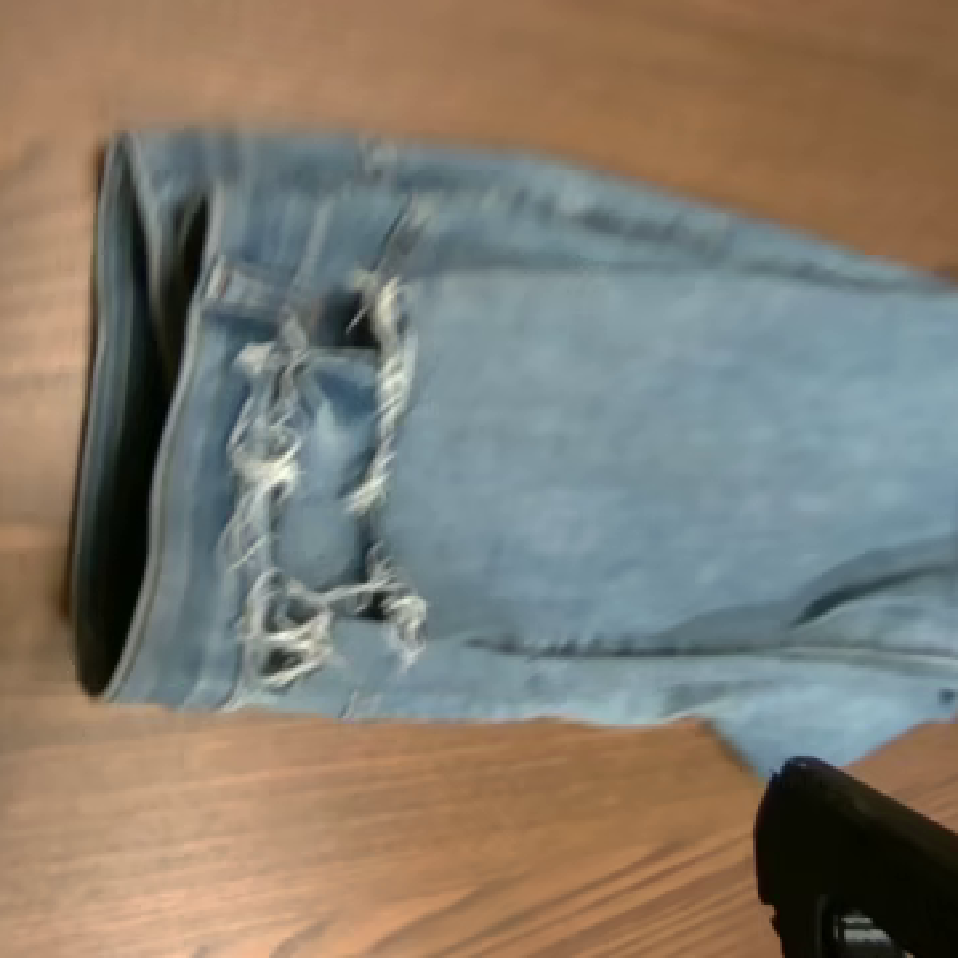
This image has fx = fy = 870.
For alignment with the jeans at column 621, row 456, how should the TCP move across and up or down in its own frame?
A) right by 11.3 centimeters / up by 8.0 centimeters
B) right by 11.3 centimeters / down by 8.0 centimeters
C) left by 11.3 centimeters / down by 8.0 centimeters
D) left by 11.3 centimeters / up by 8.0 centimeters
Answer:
B
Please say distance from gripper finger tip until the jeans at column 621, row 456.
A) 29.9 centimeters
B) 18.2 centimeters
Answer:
A
